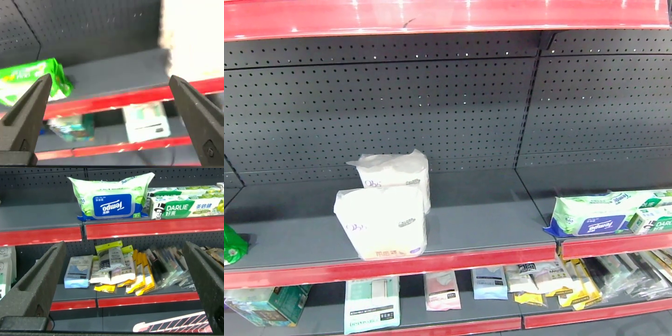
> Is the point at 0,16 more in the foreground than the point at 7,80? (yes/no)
No
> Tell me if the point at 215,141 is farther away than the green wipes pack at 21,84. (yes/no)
No
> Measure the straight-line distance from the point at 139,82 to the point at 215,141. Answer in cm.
33 cm
